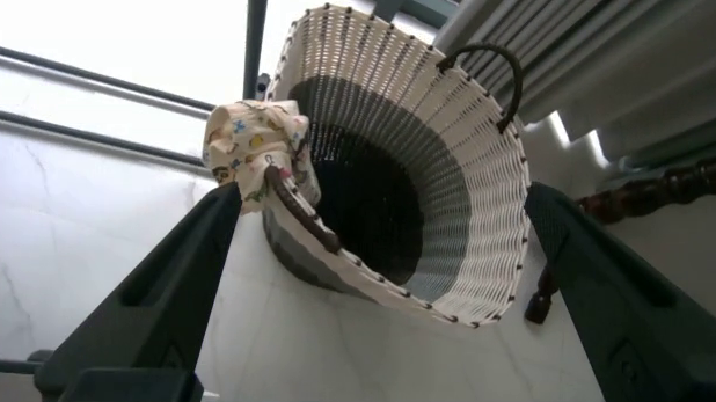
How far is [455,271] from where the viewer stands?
2.202 feet

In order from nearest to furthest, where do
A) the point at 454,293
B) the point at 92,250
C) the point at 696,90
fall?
1. the point at 454,293
2. the point at 92,250
3. the point at 696,90

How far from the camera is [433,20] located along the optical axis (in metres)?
1.206

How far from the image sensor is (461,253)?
68.1 cm

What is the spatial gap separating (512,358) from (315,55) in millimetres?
910

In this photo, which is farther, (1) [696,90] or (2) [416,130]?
(1) [696,90]

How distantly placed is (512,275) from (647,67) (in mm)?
785

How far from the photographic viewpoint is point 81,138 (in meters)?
0.805

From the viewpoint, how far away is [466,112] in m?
0.637

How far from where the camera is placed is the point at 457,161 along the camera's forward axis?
0.709 m

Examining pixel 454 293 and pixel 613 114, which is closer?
pixel 454 293

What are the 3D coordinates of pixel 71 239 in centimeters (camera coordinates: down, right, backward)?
(7.8, -58.5, -75.4)

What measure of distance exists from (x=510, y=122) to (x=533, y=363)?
755 millimetres

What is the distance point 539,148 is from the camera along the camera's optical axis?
1245 millimetres

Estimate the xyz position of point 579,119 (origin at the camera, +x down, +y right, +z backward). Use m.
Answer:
(-0.252, 0.690, -1.172)

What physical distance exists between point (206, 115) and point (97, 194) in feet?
0.971

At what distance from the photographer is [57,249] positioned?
740mm

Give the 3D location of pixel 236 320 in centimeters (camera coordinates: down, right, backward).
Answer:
(26.0, -26.4, -81.9)

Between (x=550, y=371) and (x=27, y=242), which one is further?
(x=550, y=371)

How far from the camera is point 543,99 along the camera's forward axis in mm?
1082

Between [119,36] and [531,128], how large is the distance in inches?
47.84

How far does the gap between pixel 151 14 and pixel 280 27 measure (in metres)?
0.328

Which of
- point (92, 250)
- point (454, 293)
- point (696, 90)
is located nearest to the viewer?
point (454, 293)
